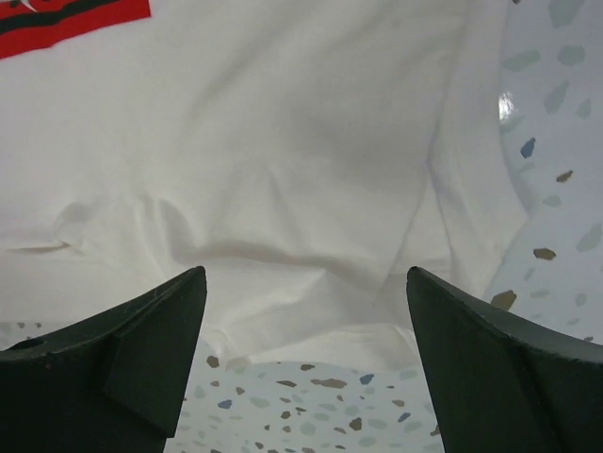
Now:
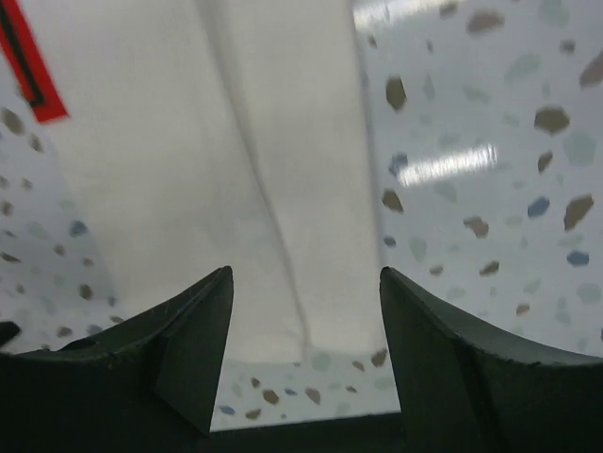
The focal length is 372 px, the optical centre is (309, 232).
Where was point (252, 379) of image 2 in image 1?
[256, 443]
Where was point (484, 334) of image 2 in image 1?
on the gripper
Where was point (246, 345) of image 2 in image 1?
[242, 420]
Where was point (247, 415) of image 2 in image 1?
out of view
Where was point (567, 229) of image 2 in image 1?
hidden
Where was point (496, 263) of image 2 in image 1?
hidden
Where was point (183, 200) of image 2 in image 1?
hidden
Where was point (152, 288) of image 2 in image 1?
hidden
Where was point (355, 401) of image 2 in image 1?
out of view
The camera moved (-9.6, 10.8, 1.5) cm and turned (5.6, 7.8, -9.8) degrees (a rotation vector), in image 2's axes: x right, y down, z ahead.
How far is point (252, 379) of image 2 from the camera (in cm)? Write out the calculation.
Match in image 1: (256, 443)
Lens distortion: small
With the camera's turn undone = (256, 443) rotated by (-5.6, -7.8, 9.8) degrees = (155, 485)
Disparity in y = 485 − 379 = 106 px
Pixels from centre = 485 − 232 = 253 px
Depth = (focal length × move down − pixels from centre × move ahead) / disparity = (372 × 10.8 − 253 × 1.5) / 106 = (4017.6 − 379.5) / 106 = 3638.1 / 106 = 34.3 cm
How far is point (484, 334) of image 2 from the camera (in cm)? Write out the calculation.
Match in image 1: it moves with the camera, so can't triangulate
Depth ≈ 8.0 cm
